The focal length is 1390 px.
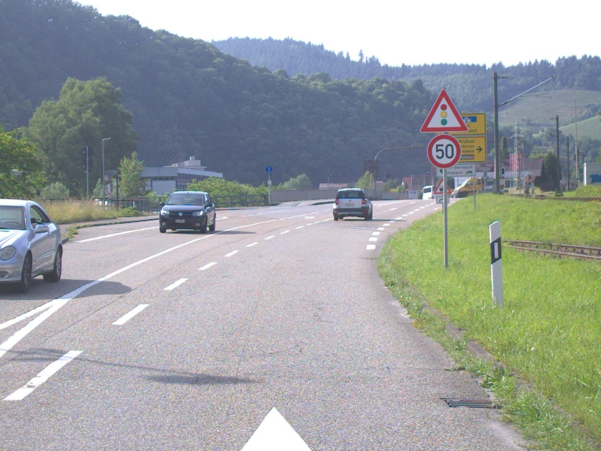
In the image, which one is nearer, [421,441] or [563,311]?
[421,441]

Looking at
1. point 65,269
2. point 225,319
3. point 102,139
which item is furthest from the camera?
point 102,139

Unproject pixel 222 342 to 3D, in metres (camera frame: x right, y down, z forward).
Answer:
(-0.75, 1.11, 13.34)

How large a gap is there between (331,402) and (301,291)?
10.6m

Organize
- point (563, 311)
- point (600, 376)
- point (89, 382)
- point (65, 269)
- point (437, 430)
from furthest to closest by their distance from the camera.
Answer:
point (65, 269) → point (563, 311) → point (89, 382) → point (600, 376) → point (437, 430)

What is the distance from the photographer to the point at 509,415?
9.41 meters

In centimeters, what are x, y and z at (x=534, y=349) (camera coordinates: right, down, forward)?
(197, 104, 1179)

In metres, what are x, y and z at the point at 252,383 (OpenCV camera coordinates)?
(-0.37, 1.20, 10.65)

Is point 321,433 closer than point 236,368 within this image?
Yes

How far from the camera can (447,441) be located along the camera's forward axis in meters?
8.37

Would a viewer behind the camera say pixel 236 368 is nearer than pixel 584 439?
No

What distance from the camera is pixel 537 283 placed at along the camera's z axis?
767 inches

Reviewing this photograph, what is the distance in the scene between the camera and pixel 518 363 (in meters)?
11.1

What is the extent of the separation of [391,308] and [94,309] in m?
3.80

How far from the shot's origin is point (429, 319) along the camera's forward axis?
16070 millimetres

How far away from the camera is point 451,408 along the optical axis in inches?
379

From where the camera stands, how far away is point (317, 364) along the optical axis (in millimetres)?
11760

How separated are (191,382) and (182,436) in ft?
7.62

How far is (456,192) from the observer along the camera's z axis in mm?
63480

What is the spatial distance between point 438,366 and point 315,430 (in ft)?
10.7

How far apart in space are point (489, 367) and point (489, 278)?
8599 millimetres

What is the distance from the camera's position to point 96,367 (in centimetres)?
1139

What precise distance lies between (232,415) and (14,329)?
550 cm
